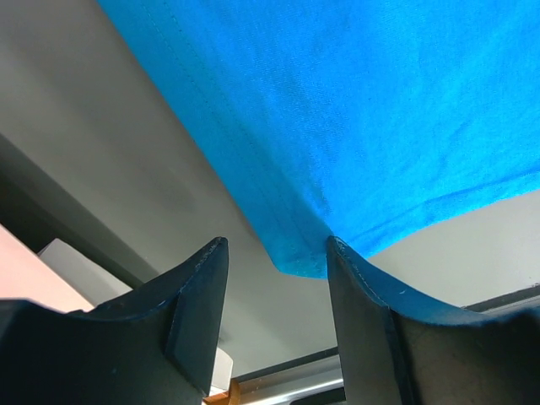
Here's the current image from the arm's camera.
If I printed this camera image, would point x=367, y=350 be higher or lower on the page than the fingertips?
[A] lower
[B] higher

A

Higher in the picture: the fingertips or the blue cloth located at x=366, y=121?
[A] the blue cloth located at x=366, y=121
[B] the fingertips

A

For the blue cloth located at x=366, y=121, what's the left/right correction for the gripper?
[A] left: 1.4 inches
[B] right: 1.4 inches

B

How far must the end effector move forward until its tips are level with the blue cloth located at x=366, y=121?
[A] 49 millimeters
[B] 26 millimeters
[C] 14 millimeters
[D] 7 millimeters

B

